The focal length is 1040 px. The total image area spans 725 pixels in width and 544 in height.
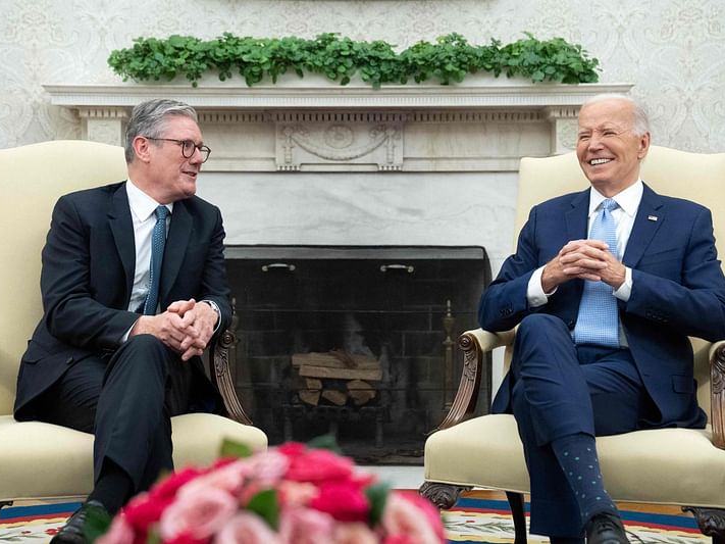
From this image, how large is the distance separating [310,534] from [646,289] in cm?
173

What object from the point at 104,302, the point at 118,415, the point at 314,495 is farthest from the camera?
the point at 104,302

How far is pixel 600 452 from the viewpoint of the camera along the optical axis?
223 cm

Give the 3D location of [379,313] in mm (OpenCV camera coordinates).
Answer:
(73, 177, 4403)

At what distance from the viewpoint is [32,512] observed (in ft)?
11.2

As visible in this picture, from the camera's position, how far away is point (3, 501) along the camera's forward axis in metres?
2.20

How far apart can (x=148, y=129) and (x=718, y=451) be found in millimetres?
1607

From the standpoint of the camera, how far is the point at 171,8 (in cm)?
452

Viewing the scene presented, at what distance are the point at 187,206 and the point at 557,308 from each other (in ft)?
3.33

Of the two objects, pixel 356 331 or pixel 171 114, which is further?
pixel 356 331

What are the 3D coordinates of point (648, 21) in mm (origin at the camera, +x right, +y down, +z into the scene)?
(1240, -1086, 4522)

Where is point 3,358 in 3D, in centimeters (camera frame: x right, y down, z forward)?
(-93, 22, 266)

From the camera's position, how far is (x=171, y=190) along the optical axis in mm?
2717

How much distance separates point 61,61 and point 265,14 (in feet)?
2.99

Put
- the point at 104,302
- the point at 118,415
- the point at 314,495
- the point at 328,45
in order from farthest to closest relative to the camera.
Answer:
1. the point at 328,45
2. the point at 104,302
3. the point at 118,415
4. the point at 314,495

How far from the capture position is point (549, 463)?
224 cm

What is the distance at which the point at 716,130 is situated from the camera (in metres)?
4.52

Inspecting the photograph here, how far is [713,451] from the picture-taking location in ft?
7.28

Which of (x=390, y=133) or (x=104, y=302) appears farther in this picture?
(x=390, y=133)

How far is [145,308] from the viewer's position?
8.61 ft

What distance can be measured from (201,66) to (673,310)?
2460 millimetres

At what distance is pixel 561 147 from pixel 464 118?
427 mm

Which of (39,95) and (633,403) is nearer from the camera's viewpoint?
(633,403)
